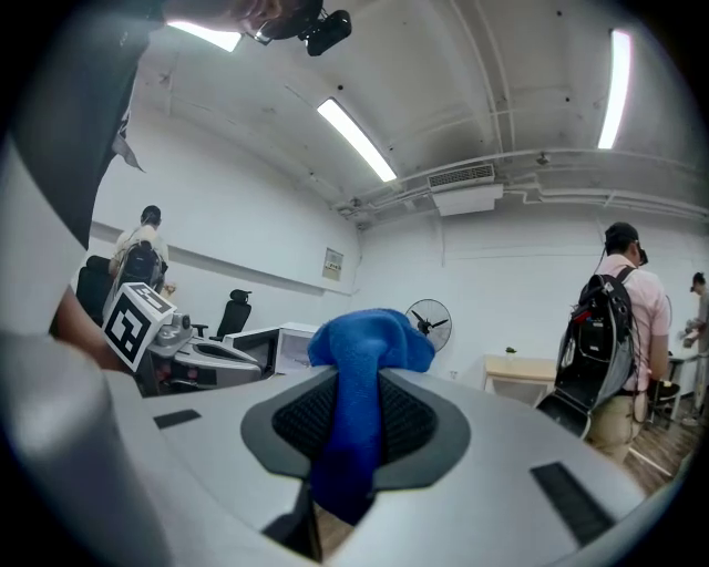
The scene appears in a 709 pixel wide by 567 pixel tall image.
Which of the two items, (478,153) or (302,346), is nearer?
(302,346)

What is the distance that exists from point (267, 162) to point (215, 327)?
250.7 cm

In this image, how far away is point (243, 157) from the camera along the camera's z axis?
1766mm

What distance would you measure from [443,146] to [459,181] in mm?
602

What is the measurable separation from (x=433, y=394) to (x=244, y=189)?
2778mm

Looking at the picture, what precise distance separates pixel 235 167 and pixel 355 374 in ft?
9.46

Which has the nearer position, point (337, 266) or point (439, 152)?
point (439, 152)

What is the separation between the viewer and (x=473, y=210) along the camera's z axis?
87.30 inches

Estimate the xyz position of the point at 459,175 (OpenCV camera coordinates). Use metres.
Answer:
(1.308, -1.425, 1.758)

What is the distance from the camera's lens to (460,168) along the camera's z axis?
170.8cm

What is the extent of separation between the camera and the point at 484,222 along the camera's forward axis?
7.265 ft

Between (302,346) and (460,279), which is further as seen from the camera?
(460,279)

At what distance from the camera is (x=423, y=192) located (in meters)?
2.42

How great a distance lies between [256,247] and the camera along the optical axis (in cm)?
208.2

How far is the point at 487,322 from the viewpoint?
1.96m

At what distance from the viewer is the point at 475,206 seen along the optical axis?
2.11 meters

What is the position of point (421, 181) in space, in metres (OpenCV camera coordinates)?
(1.030, -1.706, 2.398)

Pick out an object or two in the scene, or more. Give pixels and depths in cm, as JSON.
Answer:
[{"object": "cloth", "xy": [366, 343], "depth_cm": 10.5}]
